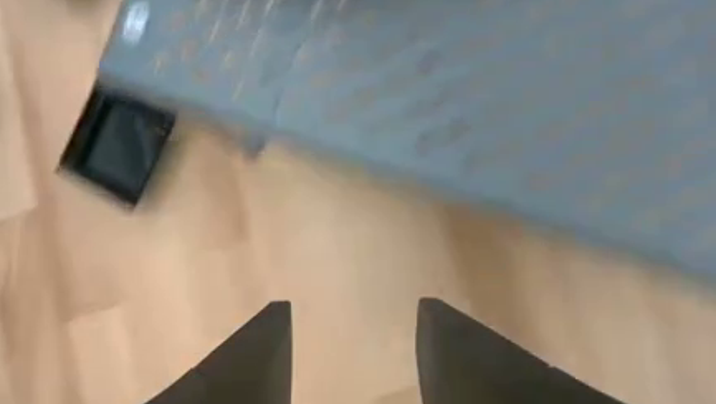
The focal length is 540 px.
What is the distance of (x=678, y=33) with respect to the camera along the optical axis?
0.530 feet

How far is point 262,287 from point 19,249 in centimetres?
17.1

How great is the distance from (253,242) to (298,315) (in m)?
0.050

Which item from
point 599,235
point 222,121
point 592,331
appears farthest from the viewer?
point 592,331

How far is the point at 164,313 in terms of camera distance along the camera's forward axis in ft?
1.027

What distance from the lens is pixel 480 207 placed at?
16.4 cm

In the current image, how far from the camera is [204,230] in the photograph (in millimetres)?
316

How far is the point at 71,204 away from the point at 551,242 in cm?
28.9

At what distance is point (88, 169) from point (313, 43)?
216 millimetres

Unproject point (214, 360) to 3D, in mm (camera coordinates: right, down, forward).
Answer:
(-20, 22, 71)

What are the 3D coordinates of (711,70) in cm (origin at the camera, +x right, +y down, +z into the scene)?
(9.7, -3.6, 15.9)

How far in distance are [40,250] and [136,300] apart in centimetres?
7.8

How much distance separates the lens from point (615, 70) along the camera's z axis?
0.532 feet

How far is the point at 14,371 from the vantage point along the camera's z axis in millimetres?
322

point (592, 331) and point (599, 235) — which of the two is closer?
point (599, 235)

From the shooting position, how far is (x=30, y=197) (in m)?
0.337

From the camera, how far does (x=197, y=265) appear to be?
0.314 m

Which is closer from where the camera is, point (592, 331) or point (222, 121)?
point (222, 121)

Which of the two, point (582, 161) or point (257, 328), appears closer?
point (257, 328)

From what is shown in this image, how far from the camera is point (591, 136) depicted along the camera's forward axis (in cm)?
16.0

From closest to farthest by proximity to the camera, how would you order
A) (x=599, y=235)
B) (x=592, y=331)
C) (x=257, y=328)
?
(x=257, y=328) → (x=599, y=235) → (x=592, y=331)

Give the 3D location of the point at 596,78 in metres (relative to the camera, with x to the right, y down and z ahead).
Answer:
(0.068, -0.035, 0.162)

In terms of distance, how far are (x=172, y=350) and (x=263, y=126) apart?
193 millimetres
